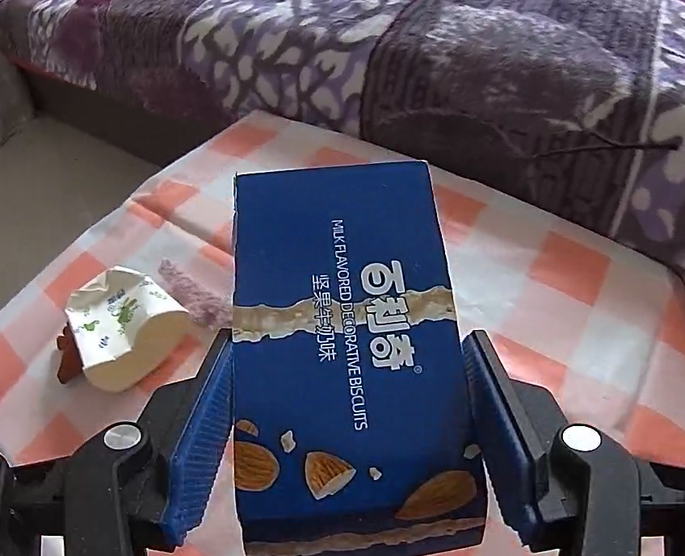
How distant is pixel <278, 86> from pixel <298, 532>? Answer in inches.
19.4 in
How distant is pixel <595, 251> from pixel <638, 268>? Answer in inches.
1.5 in
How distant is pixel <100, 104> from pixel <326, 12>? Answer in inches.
24.4 in
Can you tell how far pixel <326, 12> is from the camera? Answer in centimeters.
47.9 cm
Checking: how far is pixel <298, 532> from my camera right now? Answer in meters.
0.097 m
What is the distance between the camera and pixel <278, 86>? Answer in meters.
0.511 m
